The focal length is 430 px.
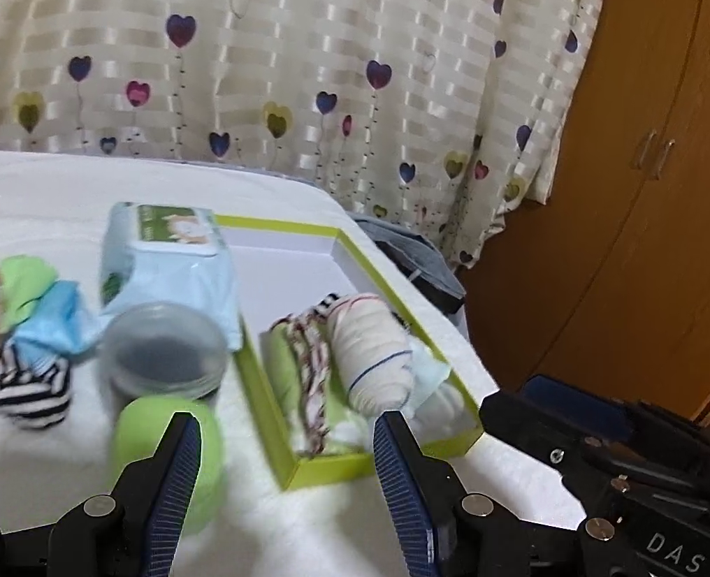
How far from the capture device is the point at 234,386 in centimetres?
27.7

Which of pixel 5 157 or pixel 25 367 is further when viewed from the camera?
pixel 5 157

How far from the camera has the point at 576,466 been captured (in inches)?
4.84

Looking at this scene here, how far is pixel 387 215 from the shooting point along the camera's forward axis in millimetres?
1062

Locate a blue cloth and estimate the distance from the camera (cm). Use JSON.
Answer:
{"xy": [52, 318], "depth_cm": 20.0}

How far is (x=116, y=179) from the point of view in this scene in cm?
47.2

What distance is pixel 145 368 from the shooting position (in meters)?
0.19

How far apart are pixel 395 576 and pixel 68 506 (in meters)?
0.18

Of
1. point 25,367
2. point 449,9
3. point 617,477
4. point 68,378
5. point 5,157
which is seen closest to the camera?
point 617,477

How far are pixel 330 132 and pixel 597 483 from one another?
83.8cm

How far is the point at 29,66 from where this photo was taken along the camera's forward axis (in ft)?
1.57

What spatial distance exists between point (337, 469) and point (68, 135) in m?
0.70

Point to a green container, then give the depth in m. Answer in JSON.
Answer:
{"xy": [144, 427], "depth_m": 0.161}

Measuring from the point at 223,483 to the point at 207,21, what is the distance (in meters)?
0.72

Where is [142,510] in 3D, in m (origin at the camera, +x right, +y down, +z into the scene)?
(-0.040, 0.044, 0.069)

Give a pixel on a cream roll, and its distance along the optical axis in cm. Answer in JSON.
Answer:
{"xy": [374, 350], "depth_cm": 25.4}

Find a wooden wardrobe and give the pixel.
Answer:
[671, 151]

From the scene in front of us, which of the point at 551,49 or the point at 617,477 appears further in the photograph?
the point at 551,49

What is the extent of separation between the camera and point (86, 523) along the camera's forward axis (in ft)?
0.20

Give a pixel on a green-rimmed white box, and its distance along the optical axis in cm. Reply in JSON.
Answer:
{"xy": [360, 256], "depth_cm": 44.6}

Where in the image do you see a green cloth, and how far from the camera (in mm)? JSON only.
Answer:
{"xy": [24, 283], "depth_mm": 205}

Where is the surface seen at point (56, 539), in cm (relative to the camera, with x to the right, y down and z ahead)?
(-5.2, 4.6, 5.4)

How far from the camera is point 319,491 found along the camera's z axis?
0.23m
